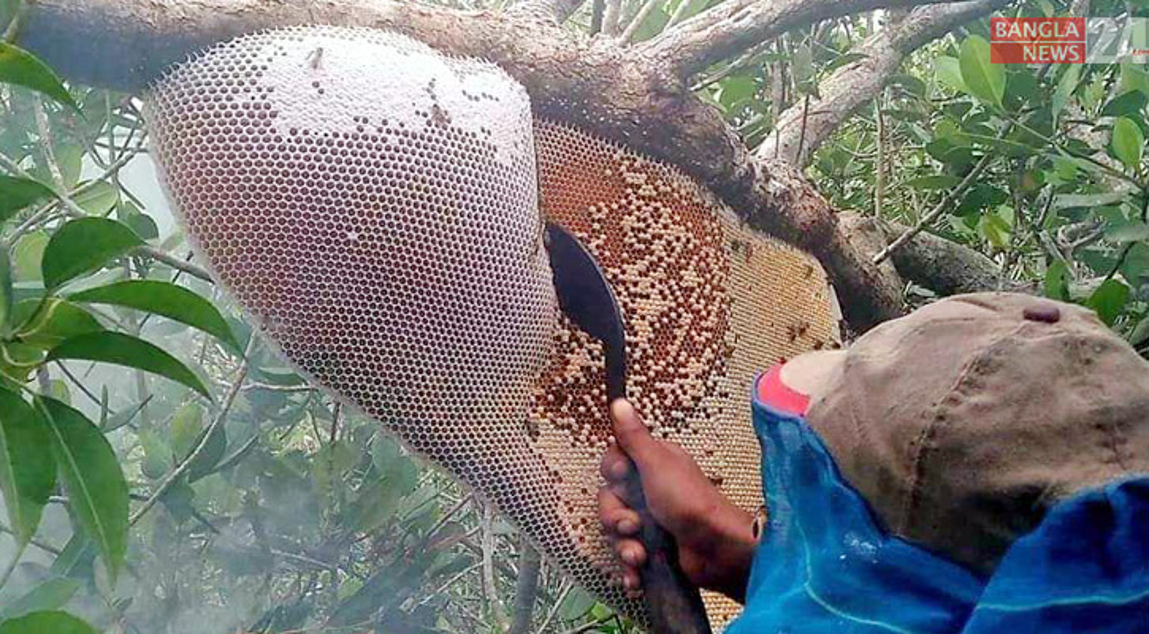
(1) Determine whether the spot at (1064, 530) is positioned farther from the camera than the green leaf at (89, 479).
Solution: no
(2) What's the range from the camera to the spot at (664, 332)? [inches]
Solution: Close to 40.8 in.
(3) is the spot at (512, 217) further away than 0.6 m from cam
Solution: yes
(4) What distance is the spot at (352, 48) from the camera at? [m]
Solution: 0.865 m from the camera.
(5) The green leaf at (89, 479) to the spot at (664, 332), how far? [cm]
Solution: Approximately 38.3 cm.
